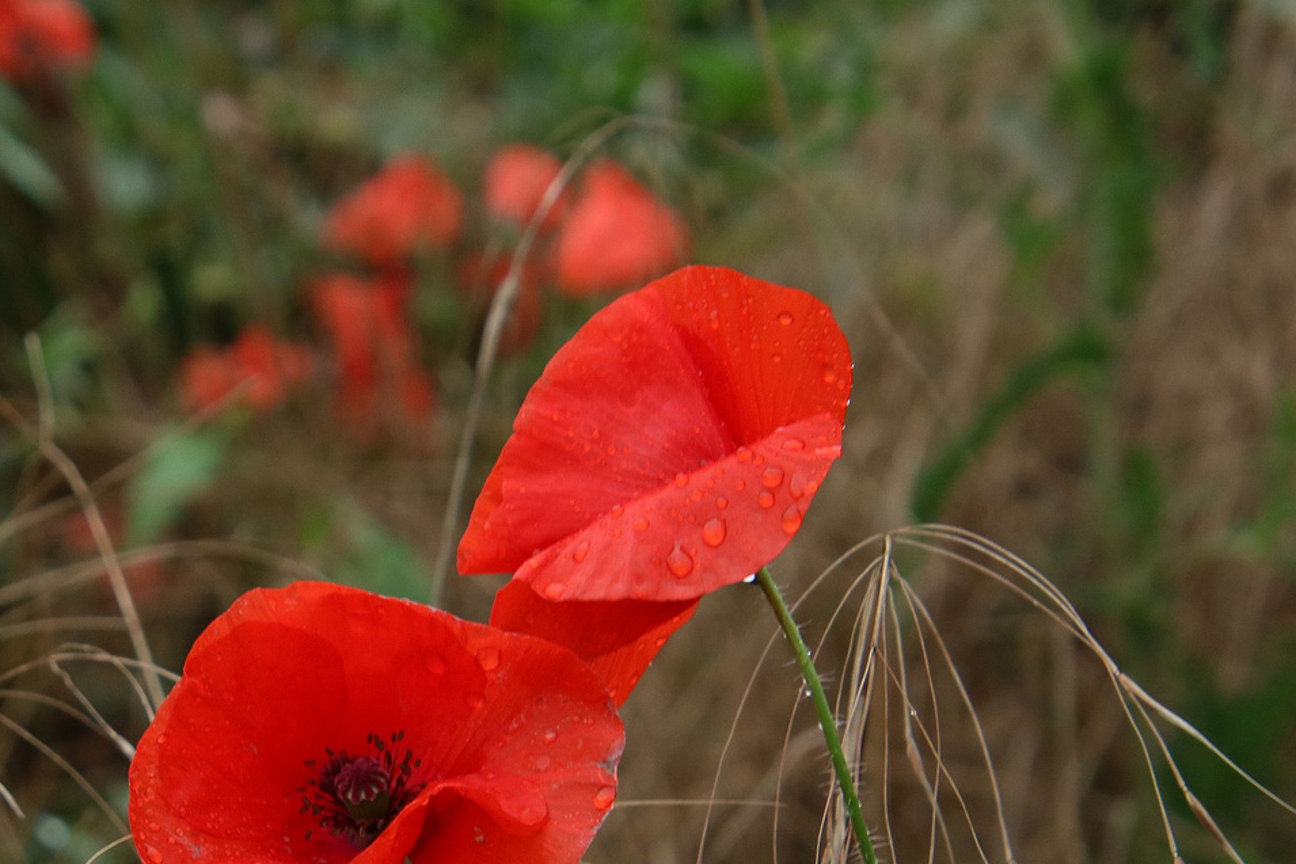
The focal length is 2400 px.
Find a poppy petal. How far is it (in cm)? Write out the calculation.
Pixel: (669, 442)
Edge pixels: (463, 570), (832, 315)
Span in the image = √((832 − 463)² + (570 − 315)²) = 449 px
True span ≈ 6.2 cm
Depth = focal length × true span / span in the image = 2400 × 6.2 / 449 = 33.1 cm
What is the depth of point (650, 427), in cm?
33.8
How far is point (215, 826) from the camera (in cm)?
33.5
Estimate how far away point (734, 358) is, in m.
0.337
